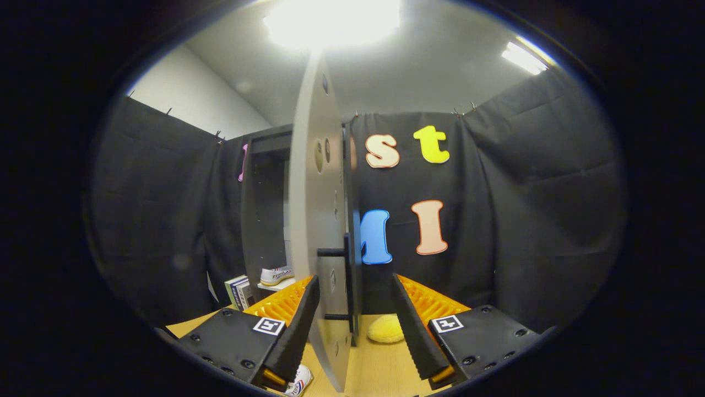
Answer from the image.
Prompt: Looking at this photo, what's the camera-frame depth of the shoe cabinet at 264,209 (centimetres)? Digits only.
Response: 64.6

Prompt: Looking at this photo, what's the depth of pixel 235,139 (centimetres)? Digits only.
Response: 106.5

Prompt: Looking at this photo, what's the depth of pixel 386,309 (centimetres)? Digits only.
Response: 79.3

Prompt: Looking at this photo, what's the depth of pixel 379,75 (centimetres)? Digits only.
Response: 147.9

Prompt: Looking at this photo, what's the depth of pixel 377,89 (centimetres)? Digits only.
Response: 170.7

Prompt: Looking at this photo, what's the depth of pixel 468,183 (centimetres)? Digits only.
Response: 80.6

